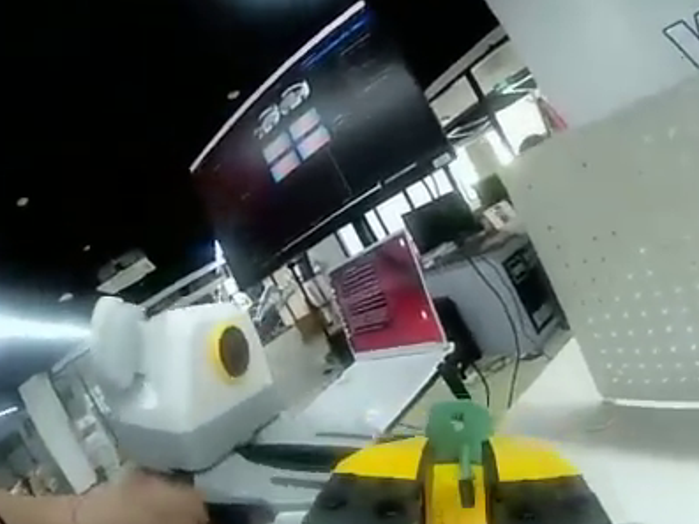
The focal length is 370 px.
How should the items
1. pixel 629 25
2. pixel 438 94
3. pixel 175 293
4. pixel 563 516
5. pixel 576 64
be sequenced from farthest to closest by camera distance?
pixel 175 293
pixel 438 94
pixel 576 64
pixel 629 25
pixel 563 516

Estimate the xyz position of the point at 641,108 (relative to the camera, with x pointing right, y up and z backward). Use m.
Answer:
(0.242, 0.139, -0.230)

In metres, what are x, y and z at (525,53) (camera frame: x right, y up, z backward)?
(1.260, 1.657, -2.346)

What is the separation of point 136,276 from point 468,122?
5085mm

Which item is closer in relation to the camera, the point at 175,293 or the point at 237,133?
the point at 237,133

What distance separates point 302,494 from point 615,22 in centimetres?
295.5

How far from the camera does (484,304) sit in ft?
8.190

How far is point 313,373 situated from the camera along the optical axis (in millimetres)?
4407

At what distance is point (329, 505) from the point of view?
6.7cm

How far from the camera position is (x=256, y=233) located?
2.697 ft

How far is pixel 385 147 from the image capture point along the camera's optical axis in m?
0.613

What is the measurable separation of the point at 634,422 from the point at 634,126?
37.2 cm

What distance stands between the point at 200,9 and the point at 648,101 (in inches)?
92.37

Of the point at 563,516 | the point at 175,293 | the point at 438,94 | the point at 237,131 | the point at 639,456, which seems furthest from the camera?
the point at 175,293

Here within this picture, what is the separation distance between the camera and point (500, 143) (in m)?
3.742

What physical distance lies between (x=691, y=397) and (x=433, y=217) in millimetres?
2623

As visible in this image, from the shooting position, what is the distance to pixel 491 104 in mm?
3631

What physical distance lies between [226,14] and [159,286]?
14.845 feet

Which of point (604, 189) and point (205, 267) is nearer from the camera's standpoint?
point (604, 189)

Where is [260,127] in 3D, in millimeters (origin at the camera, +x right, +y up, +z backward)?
(-201, 277, -743)

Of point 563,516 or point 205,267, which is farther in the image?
point 205,267

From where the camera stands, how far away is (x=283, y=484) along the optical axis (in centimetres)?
12.8

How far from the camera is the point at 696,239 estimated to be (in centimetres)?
22.9
